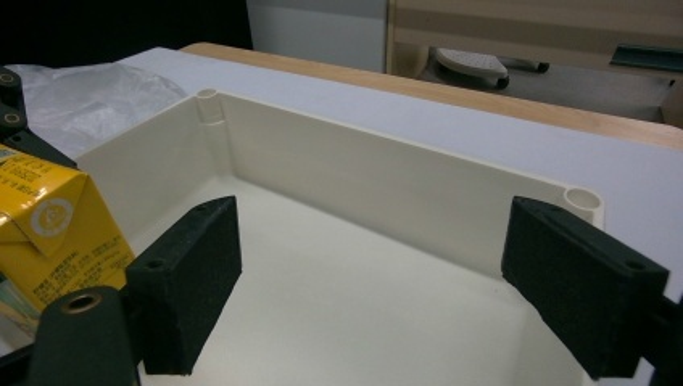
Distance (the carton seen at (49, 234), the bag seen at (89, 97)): 41.4 cm
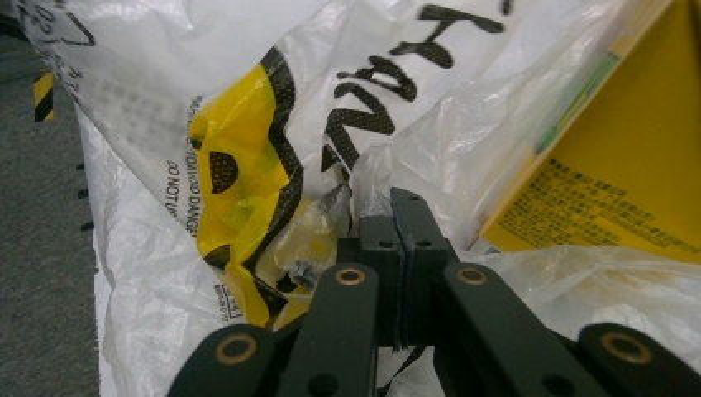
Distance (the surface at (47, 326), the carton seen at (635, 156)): 100.4 cm
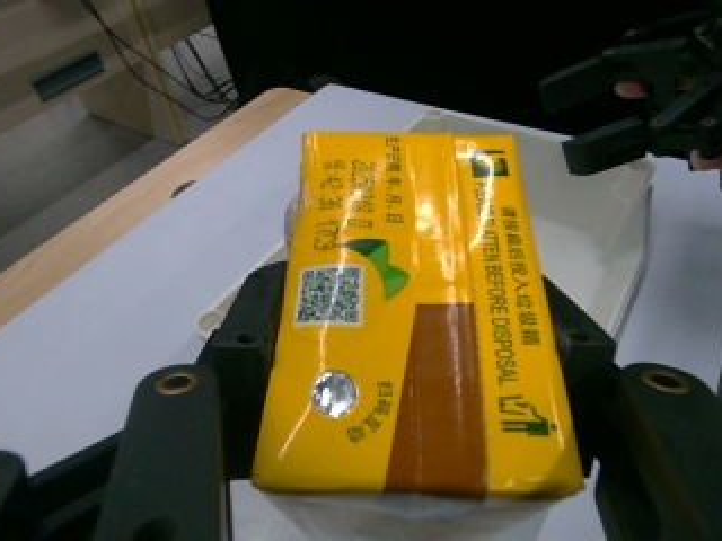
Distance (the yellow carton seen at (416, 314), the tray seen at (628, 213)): 35.1 cm
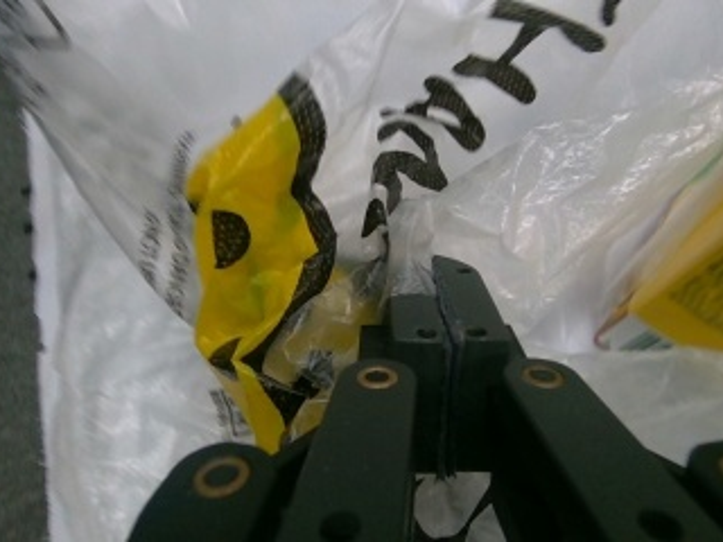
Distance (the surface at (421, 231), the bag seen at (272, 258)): 3.9 cm
